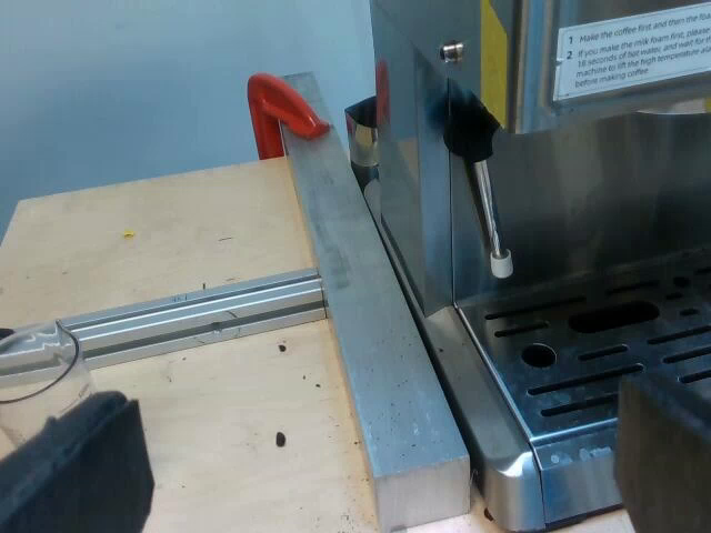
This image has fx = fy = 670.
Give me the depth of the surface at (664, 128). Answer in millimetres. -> About 386 mm.
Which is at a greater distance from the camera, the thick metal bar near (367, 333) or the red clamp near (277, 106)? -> The red clamp.
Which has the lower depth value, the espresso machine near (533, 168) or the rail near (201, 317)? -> The espresso machine.
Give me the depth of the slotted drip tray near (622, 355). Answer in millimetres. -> About 378 mm.
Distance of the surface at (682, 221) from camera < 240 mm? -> No.
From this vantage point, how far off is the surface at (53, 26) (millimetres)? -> About 1081 mm.
